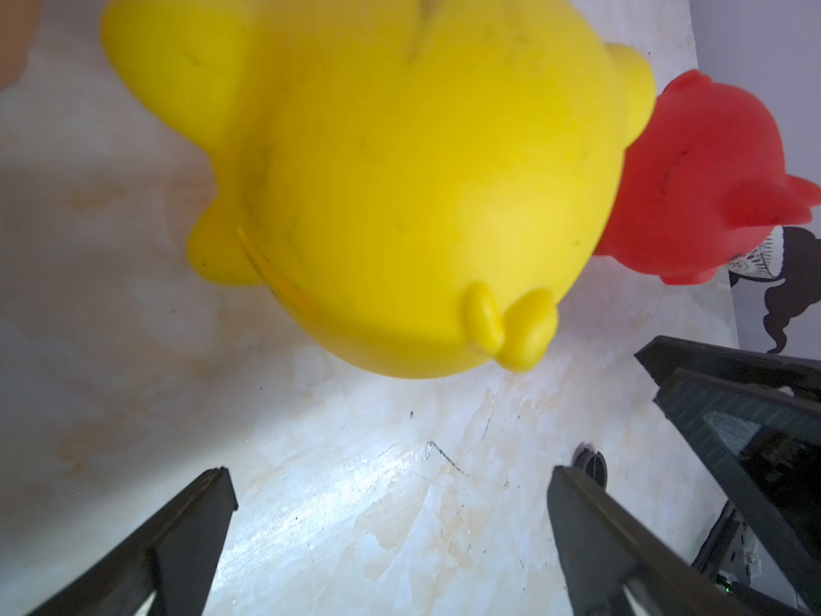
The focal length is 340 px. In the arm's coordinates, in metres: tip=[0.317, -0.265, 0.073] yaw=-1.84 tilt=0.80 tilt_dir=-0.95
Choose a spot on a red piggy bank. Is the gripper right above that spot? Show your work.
Red piggy bank: pixel (707, 193)
Where the gripper would land: (310, 439)
Error right in the image ≈ 0.201 m
Error up in the image ≈ 0.115 m
Image right, in the arm's axes = (cos(yaw), sin(yaw)) = (cos(-1.84), sin(-1.84)) = (-0.266, -0.964)
Image up, in the arm's axes = (-sin(yaw), cos(yaw)) = (0.964, -0.266)
Move = error right × image right + error up × image up = 0.201 × (-0.266, -0.964) + 0.115 × (0.964, -0.266) = (0.057, -0.224) m
Goal = tip + move = (0.317, -0.265) + (0.057, -0.224) = (0.374, -0.489) m
Distance to move = √(0.057² + (-0.224)²) = 0.231 m
Lined up (within 0.02 m)? 0.231 ≥ 0.02, so no
